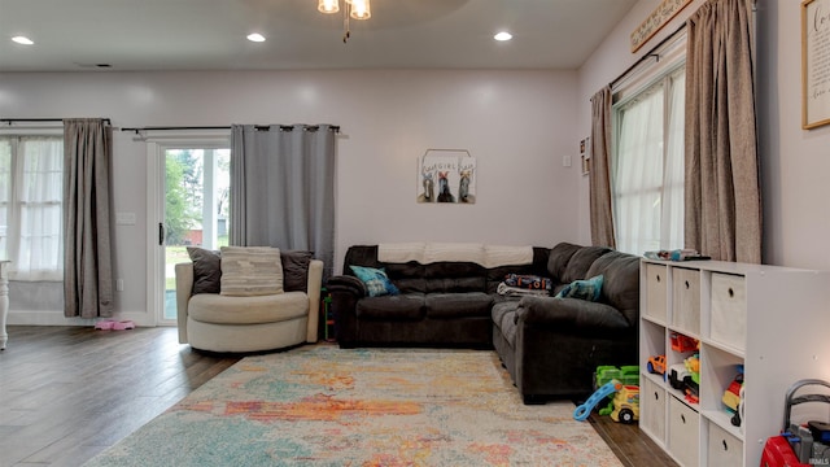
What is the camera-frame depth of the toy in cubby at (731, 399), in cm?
180.6
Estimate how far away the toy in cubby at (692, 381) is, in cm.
201.8
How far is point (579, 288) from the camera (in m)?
2.943
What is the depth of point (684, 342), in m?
2.156
